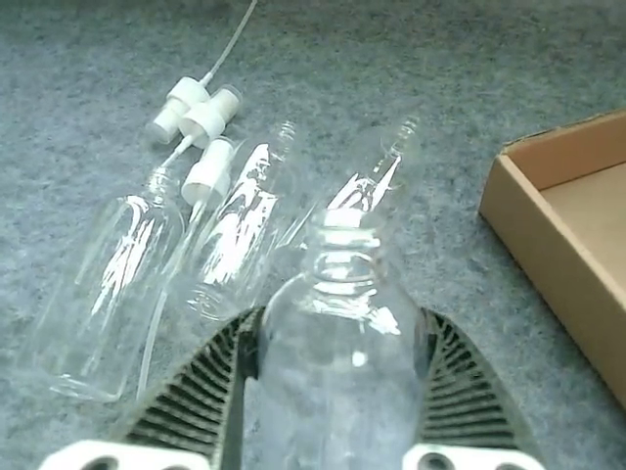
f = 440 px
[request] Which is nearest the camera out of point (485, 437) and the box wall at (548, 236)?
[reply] That's point (485, 437).
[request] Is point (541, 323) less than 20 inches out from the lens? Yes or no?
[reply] Yes.
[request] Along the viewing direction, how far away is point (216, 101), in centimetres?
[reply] Roughly 27.1 centimetres.
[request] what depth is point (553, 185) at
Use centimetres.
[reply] Approximately 23.7 centimetres.
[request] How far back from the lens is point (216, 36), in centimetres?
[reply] Around 33.9 centimetres.
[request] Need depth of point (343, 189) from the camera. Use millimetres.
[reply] It's 247 millimetres away.
